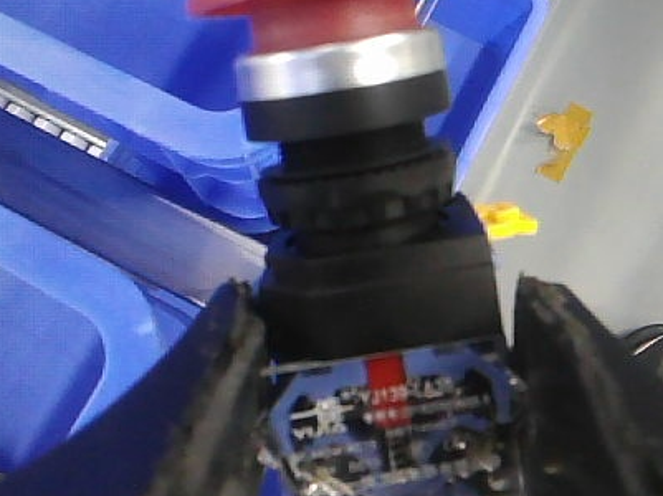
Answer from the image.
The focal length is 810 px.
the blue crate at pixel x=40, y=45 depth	258 millimetres.
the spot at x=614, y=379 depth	85 millimetres.
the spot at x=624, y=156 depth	1117 millimetres.
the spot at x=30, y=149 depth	404 millimetres.
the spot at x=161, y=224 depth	395 millimetres.
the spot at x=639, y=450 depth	72 millimetres.
